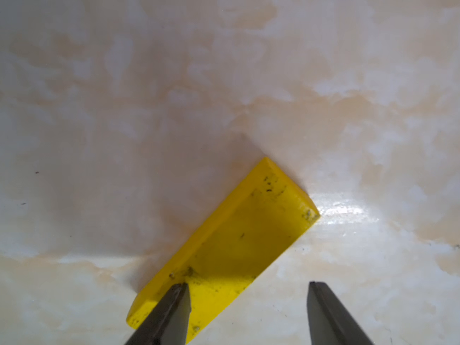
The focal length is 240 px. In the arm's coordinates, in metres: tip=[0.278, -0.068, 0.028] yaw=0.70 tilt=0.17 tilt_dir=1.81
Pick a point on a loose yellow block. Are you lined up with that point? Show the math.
Loose yellow block: at (226, 244)
Where the gripper would land: (245, 289)
Error right in the image ≈ -0.008 m
Error up in the image ≈ 0.022 m
Image right, in the arm's axes = (cos(yaw), sin(yaw)) = (cos(0.70), sin(0.70)) = (0.765, 0.644)
Image up, in the arm's axes = (-sin(yaw), cos(yaw)) = (-0.644, 0.765)
Move = error right · image right + error up · image up = -0.008 · (0.765, 0.644) + 0.022 · (-0.644, 0.765) = (-0.020, 0.012) m
New position = tip + move = (0.278, -0.068) + (-0.020, 0.012) = (0.258, -0.056) m
Length of the move = √((-0.020)² + 0.012²) = 0.023 m
Lined up (within 0.02 m)? 0.023 ≥ 0.02, so no
